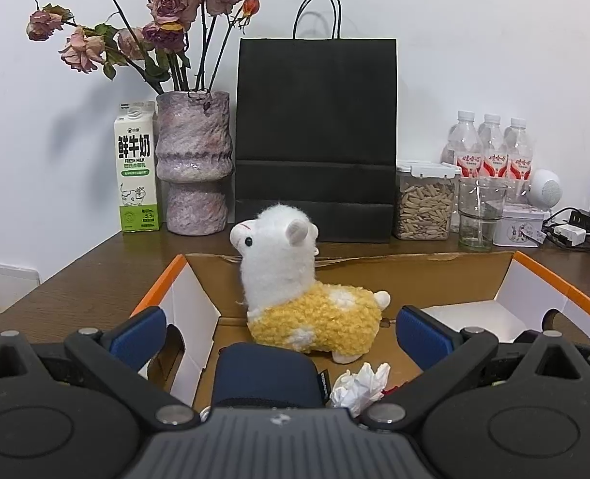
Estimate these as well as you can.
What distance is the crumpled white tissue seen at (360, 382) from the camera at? 195 millimeters.
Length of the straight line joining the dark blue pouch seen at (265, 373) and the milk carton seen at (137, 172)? 491 millimeters.
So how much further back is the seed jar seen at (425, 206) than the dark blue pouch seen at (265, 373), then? 350 millimeters.
